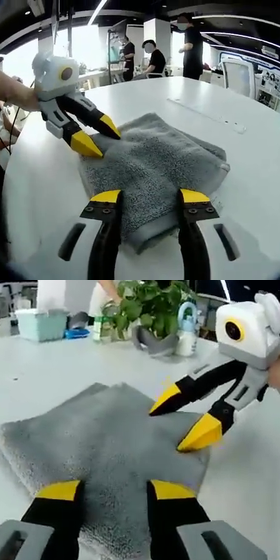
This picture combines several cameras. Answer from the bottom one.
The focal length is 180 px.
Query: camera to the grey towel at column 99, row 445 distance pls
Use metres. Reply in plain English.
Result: From the lens, the grey towel at column 99, row 445 is about 0.141 meters away.
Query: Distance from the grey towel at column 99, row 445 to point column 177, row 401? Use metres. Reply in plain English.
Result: Straight-line distance, point column 177, row 401 to the grey towel at column 99, row 445: 0.118 meters.
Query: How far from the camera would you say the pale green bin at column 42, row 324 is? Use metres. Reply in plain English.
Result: In this image, the depth of the pale green bin at column 42, row 324 is roughly 0.528 meters.
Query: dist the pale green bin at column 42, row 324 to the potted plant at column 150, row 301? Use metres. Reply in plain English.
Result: In the real scene, the pale green bin at column 42, row 324 and the potted plant at column 150, row 301 are separated by 0.411 meters, point to point.
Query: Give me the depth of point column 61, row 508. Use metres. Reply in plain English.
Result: Point column 61, row 508 is at a depth of 0.078 meters.
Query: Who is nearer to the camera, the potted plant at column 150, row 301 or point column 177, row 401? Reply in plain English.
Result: In the depth comparison of the potted plant at column 150, row 301 and point column 177, row 401, the closer one is point column 177, row 401.
